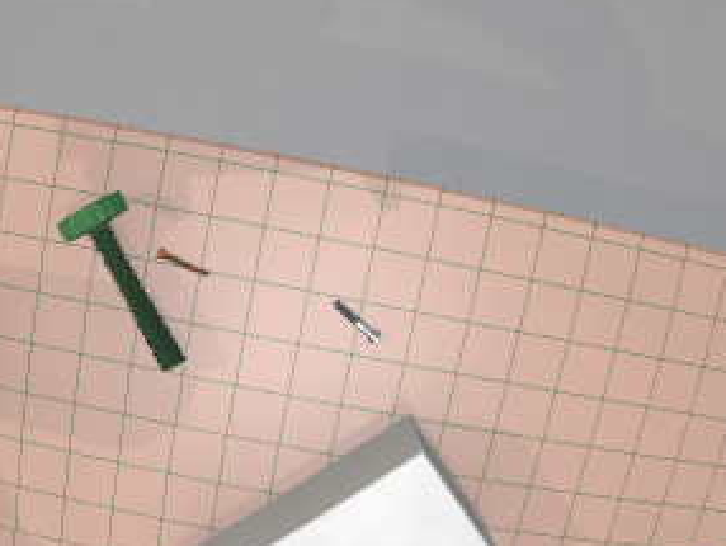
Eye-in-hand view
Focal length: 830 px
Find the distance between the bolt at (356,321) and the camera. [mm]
About 338 mm
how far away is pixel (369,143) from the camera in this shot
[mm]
About 1190 mm
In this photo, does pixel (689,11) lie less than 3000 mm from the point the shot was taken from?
Yes
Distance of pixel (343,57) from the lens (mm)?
About 1171 mm
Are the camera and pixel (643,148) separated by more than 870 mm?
Yes
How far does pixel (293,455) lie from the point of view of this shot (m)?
About 0.350 m
